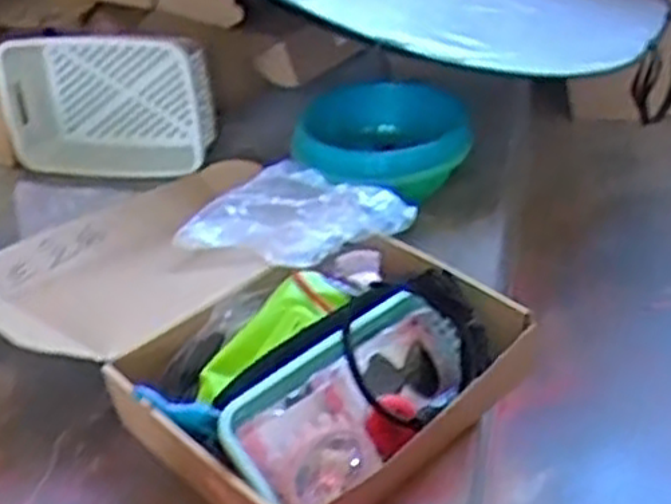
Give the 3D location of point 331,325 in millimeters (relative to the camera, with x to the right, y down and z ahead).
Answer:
(-3, 67, 804)

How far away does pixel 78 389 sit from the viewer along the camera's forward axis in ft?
3.198

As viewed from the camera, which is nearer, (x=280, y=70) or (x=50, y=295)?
(x=50, y=295)

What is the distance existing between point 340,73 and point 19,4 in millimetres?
720

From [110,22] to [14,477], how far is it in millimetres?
982

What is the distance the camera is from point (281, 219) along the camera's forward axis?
101.2cm

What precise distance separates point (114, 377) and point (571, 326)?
74.2 centimetres

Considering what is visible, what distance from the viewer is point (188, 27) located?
160.2 centimetres

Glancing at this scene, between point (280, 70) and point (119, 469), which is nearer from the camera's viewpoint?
point (119, 469)

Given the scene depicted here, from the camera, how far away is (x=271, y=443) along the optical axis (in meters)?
0.751

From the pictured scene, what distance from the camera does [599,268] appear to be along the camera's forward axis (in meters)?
1.458

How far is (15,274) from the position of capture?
1096 millimetres

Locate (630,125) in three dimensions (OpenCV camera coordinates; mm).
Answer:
(616, -265, 1803)

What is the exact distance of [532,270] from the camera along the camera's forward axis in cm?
143.5

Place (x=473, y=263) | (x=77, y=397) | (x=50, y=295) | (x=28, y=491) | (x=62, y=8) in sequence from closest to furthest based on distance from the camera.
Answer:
(x=28, y=491), (x=77, y=397), (x=50, y=295), (x=473, y=263), (x=62, y=8)

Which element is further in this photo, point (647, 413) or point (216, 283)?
point (647, 413)

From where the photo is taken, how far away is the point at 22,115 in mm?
1397

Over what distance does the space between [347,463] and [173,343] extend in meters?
0.279

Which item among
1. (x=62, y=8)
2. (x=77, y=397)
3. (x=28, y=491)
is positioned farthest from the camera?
(x=62, y=8)

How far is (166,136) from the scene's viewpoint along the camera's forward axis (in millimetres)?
1436

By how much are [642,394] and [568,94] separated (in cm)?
90.8

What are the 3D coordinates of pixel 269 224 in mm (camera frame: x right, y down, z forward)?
(-74, -31, 1008)

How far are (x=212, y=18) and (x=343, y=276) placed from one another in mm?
775
